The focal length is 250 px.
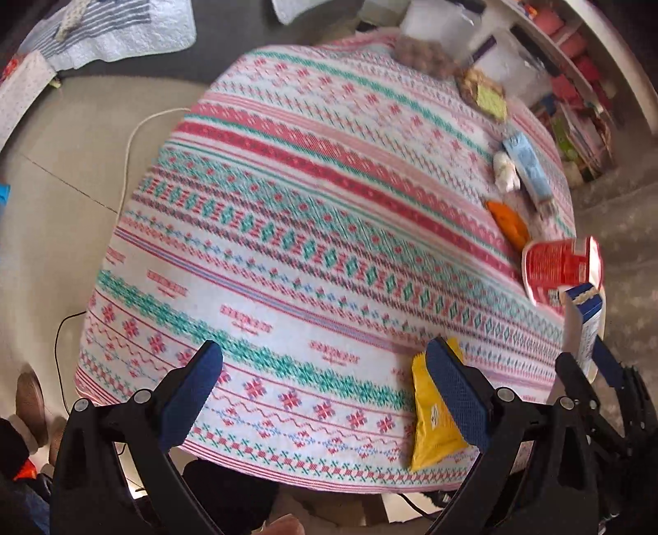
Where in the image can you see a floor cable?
(126, 162)

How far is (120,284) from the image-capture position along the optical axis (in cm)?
15.9

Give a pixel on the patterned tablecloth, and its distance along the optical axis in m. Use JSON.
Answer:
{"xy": [288, 206], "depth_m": 0.195}

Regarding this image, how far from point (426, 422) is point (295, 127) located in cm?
28.6

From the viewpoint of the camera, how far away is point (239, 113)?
199 mm

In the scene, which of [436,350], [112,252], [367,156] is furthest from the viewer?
[367,156]

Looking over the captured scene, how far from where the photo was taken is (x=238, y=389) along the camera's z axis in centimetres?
16.7

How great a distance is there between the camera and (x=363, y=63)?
0.251m

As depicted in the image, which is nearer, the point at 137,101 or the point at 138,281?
the point at 138,281

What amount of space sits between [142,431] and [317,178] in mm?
204

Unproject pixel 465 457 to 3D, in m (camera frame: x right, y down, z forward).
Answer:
(0.156, 0.203, 0.190)

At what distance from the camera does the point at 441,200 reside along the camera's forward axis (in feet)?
0.744

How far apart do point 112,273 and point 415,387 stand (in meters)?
0.264

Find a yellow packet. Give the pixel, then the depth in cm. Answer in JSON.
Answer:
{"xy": [432, 420], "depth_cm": 17.3}

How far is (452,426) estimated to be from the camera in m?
0.176

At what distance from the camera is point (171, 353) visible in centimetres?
16.1

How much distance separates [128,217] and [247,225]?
112 mm

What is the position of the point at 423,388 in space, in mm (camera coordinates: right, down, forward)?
(78, 90, 173)

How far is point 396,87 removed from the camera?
0.241m

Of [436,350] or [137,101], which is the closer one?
[436,350]
